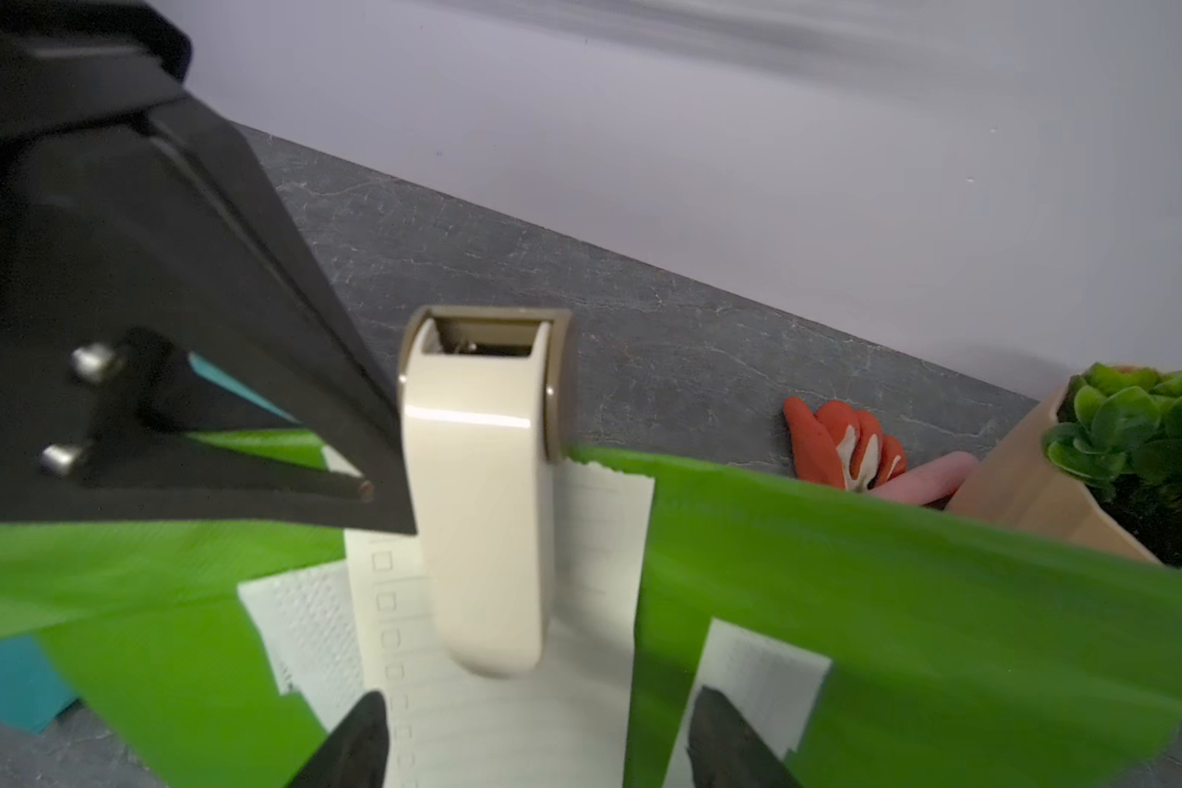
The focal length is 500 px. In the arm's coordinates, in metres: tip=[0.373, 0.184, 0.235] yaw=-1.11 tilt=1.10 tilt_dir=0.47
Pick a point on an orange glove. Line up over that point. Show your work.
Orange glove: at (846, 454)
Spot straight below the gripper: (541, 754)
Offset right in the image ≈ 0.220 m
Offset up in the image ≈ 0.197 m
Image right, in the arm's axes = (cos(yaw), sin(yaw)) = (cos(-1.11), sin(-1.11)) = (0.445, -0.896)
Image up, in the arm's axes = (-sin(yaw), cos(yaw)) = (0.896, 0.445)
Move = offset right × image right + offset up × image up = 0.220 × (0.445, -0.896) + 0.197 × (0.896, 0.445) = (0.274, -0.109) m
New position = tip + move = (0.373, 0.184) + (0.274, -0.109) = (0.647, 0.075) m
Length of the move = √(0.274² + (-0.109)²) = 0.295 m
Lined up before moving (within 0.02 m)? 0.295 ≥ 0.02, so no
